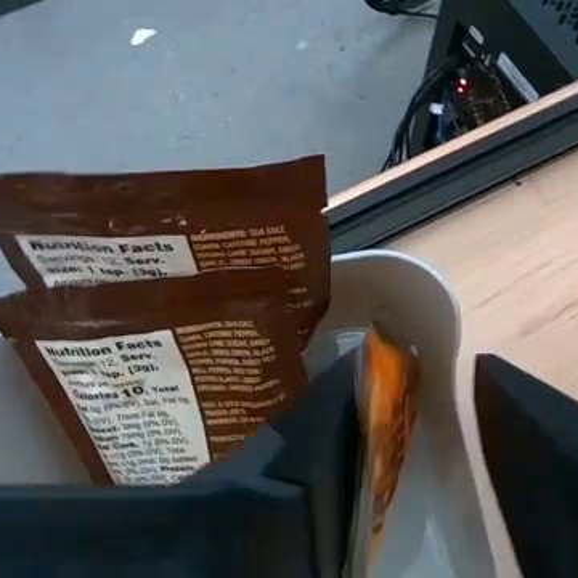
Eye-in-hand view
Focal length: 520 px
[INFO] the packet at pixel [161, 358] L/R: Left.
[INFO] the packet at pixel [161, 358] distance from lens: 14.5 cm.
